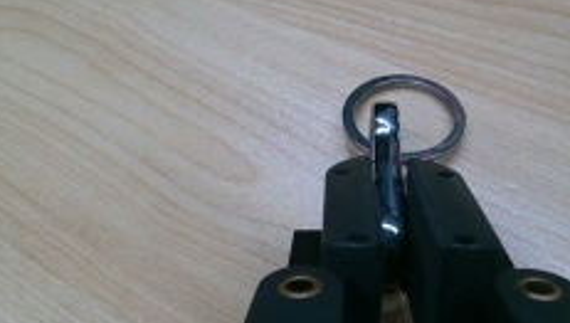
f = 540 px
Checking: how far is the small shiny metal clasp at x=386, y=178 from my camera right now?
Approx. 9.7 centimeters.
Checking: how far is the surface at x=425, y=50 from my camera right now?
Approx. 14.5 centimeters.
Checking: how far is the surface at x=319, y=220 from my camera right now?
Approx. 12.3 centimeters.
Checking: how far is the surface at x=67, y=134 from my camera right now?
Approx. 14.9 centimeters.
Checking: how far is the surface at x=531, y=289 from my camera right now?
Approx. 7.0 centimeters.
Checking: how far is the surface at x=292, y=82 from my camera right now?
Approx. 14.6 centimeters.
